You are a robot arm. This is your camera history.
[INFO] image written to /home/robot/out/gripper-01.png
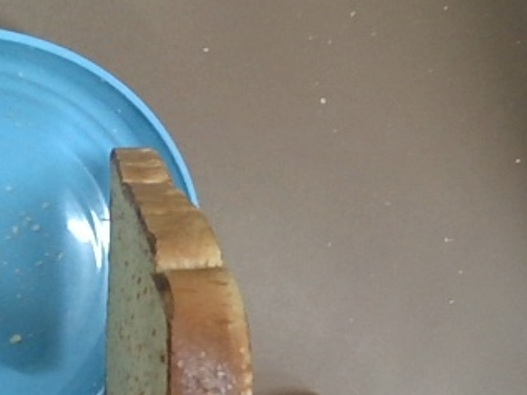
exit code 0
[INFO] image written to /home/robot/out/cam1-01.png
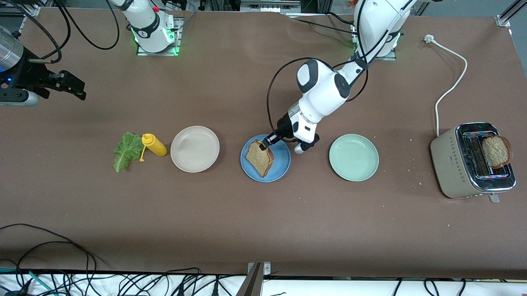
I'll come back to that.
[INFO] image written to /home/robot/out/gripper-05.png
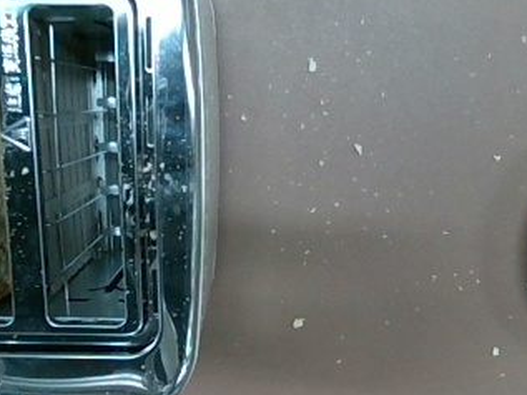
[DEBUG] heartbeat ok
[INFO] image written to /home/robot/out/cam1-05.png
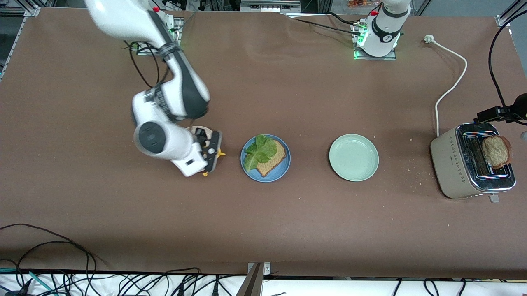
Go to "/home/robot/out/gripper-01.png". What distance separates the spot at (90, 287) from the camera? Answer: 277 millimetres, roughly.
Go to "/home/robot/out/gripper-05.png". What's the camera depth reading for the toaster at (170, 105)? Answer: Its depth is about 270 millimetres.
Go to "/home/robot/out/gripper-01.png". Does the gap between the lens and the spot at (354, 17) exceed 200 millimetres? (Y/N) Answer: Y.
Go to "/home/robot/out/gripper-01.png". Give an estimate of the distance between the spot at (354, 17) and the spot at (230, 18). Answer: About 86 millimetres.
